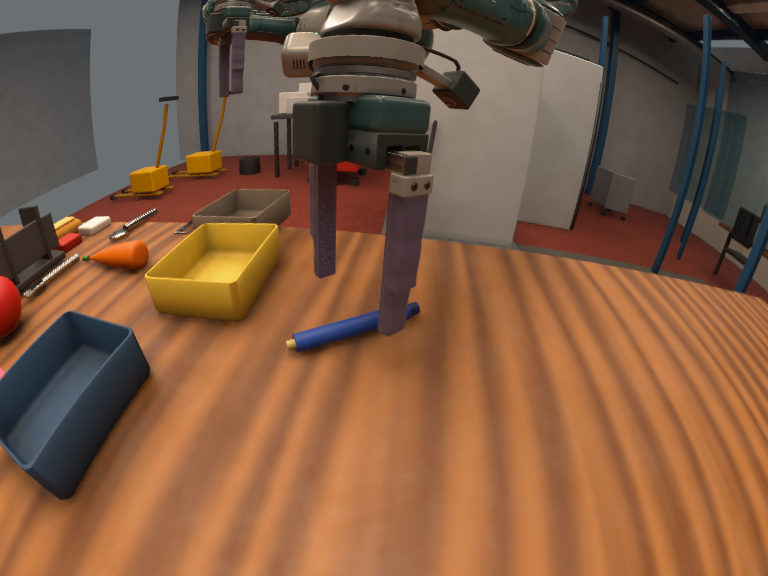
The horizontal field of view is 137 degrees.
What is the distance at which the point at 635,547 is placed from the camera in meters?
0.109

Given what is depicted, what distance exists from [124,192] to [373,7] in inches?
197.65

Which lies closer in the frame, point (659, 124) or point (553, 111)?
point (553, 111)

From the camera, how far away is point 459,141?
174.8cm

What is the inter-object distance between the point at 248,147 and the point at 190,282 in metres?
6.384

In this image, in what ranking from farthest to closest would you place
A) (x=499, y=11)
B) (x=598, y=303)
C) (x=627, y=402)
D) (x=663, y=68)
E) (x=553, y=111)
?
(x=663, y=68) > (x=553, y=111) > (x=598, y=303) > (x=627, y=402) > (x=499, y=11)

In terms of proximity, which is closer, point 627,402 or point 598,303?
point 627,402

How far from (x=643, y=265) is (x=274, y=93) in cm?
616.3

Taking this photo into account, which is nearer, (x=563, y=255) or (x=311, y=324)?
(x=311, y=324)

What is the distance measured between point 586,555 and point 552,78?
10.697ft

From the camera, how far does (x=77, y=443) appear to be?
121mm

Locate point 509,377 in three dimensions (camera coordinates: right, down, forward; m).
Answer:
(0.104, 0.074, 0.244)

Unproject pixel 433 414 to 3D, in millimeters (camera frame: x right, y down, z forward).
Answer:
(35, 89, 212)

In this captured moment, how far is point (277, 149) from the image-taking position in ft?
12.092

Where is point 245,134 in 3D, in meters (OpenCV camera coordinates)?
(-2.681, -2.971, 5.327)

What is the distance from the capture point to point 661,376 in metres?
0.238

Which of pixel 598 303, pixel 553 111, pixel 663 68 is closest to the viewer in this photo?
pixel 598 303

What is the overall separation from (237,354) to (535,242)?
2769 mm

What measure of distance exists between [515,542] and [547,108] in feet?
10.513

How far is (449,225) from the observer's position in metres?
2.042

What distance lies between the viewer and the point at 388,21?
0.126 m

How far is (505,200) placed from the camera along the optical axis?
1.910 metres

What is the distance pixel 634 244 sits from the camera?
295.1cm
